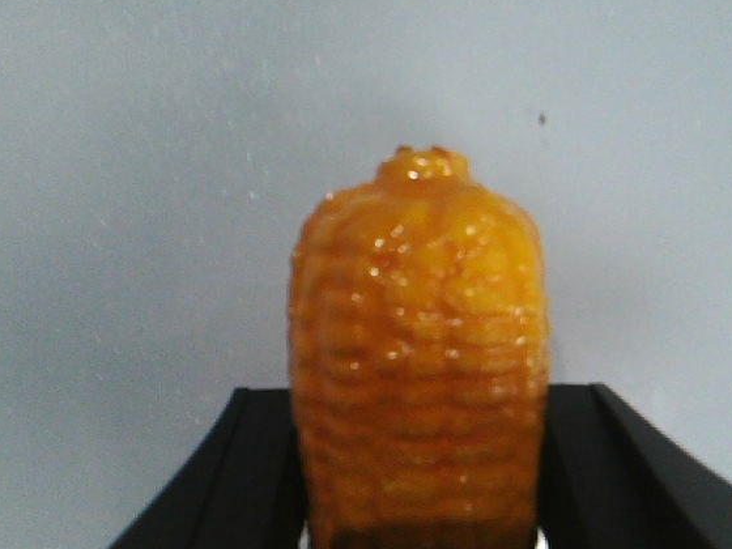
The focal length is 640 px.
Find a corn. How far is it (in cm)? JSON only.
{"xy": [418, 309], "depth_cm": 8.7}
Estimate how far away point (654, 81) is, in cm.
15.3
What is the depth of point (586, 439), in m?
0.10
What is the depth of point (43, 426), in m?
0.15
